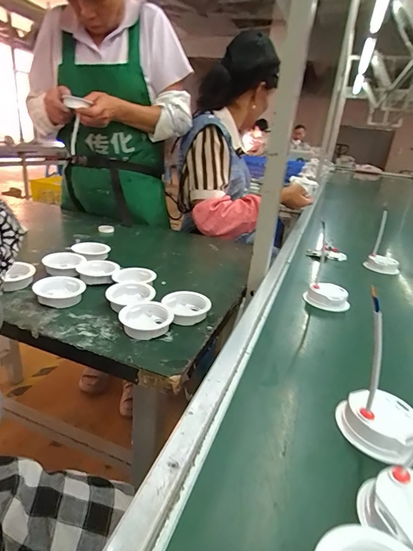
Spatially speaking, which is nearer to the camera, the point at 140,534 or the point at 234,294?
the point at 140,534

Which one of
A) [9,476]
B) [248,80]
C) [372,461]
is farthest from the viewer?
[248,80]

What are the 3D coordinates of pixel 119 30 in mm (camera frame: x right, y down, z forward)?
(-229, -644, 898)

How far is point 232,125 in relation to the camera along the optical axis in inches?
45.30

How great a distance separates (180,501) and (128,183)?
93.9 cm

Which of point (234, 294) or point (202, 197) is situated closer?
point (234, 294)

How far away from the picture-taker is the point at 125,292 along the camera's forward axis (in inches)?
22.33

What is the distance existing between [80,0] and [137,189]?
1.545ft

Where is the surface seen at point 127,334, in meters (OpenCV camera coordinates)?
(-0.108, 0.081, 0.468)

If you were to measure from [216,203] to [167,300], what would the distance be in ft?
1.788

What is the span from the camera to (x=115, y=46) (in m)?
0.917

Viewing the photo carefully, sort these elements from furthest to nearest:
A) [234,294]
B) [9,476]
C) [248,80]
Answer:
1. [248,80]
2. [234,294]
3. [9,476]

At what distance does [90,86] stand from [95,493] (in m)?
0.997

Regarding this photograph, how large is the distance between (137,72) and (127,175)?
0.277 m

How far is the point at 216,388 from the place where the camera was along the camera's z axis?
0.335 m

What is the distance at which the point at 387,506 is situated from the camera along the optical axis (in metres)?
0.226

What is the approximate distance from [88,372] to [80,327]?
1067 mm

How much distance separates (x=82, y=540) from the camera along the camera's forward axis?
346 millimetres

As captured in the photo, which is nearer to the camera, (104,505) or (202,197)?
(104,505)

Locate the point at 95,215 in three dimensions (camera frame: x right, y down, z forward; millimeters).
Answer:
(-340, -185, 1047)

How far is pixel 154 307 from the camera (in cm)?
50.6

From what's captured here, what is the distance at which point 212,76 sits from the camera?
1.090m

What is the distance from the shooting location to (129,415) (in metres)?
1.312
